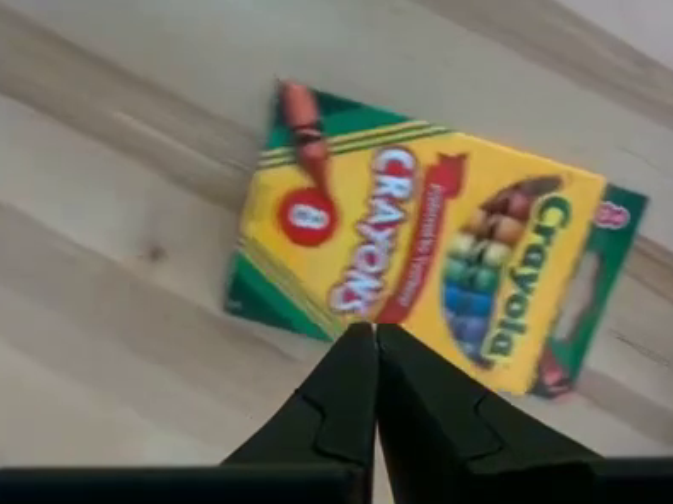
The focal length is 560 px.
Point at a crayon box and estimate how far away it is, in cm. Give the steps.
Position in the image: (419, 227)
Opposite edges: (249, 194), (603, 299)
Span in pixels = √((603 − 249)² + (299 − 194)²) = 369 px
Actual span ≈ 11.3 cm
Depth = focal length × actual span / span in pixels = 560 × 11.3 / 369 = 17.1 cm
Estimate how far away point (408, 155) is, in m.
0.16
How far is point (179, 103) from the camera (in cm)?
16.7
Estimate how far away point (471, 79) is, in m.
0.16
